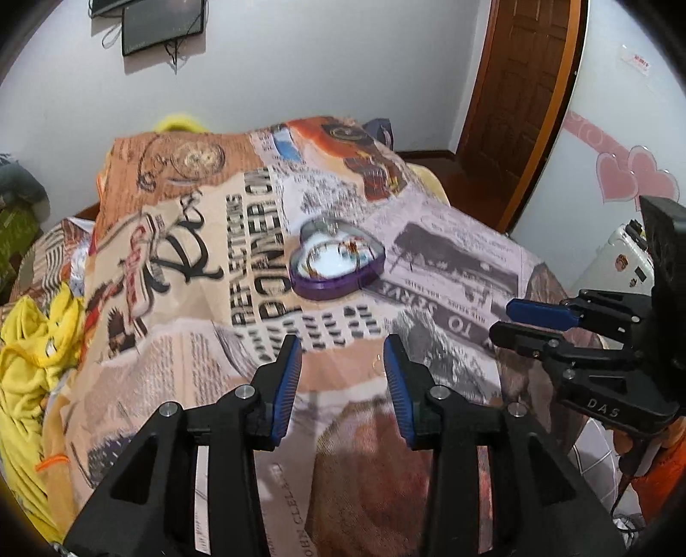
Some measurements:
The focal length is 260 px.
Across, is the heart-shaped purple tin jewelry box at pixel x=337, y=266 bigger than 4 centimeters?
Answer: yes
What depth would a depth sensor at the camera report for the newspaper-print blanket at pixel x=206, y=266 in centimeters?
Answer: 27.4
